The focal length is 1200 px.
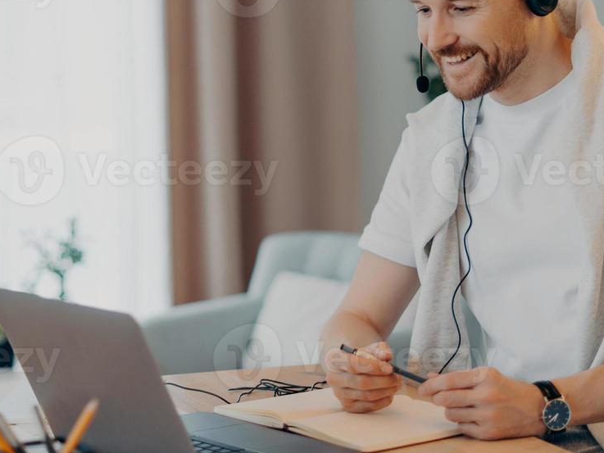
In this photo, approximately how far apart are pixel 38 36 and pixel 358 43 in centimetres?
118

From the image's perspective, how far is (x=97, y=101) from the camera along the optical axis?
3811mm

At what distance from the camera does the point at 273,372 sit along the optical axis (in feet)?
5.82

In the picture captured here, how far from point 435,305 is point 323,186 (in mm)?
2434

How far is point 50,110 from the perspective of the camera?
147 inches

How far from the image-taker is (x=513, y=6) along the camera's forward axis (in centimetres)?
166

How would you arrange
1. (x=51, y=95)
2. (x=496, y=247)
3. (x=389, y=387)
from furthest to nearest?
(x=51, y=95) > (x=496, y=247) > (x=389, y=387)

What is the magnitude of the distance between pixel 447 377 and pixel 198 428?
0.30 metres

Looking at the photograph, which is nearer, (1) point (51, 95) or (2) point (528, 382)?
(2) point (528, 382)

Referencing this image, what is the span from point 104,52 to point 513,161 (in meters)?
2.33

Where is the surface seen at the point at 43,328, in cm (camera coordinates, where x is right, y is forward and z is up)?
(-27, 126, -11)

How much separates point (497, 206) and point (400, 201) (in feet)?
0.56

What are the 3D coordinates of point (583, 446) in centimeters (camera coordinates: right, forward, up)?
(34, 146, -27)

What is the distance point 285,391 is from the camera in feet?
5.38

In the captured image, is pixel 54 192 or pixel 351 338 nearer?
pixel 351 338

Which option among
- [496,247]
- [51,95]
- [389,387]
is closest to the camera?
[389,387]

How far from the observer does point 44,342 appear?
1.27m

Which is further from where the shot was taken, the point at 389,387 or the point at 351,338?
the point at 351,338

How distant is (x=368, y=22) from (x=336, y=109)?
40 cm

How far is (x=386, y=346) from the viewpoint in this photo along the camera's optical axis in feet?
4.77

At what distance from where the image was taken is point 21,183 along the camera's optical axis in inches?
145

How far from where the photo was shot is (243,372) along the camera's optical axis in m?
1.77

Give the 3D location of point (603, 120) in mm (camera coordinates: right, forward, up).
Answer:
(407, 1612, 144)
